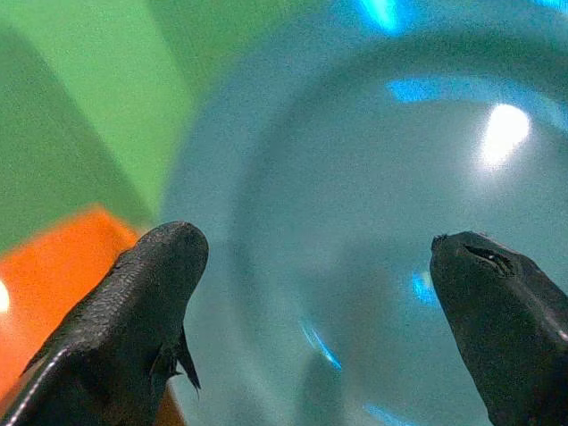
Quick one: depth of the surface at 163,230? 90 millimeters
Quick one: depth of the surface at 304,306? 152 millimeters
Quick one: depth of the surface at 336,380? 144 millimeters
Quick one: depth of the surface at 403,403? 129 millimeters
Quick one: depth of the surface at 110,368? 60 millimeters
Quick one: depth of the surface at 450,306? 92 millimeters
